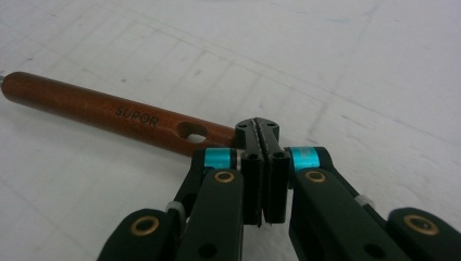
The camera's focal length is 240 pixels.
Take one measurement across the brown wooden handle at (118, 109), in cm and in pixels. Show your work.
Physical size ≈ 1.6 cm
Endpoints: (113, 130), (122, 98)
Size in pixels = √((122 - 113)² + (130 - 98)²) = 33 px
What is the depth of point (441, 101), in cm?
12.4
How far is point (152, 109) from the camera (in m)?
0.113
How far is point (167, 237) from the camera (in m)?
0.050
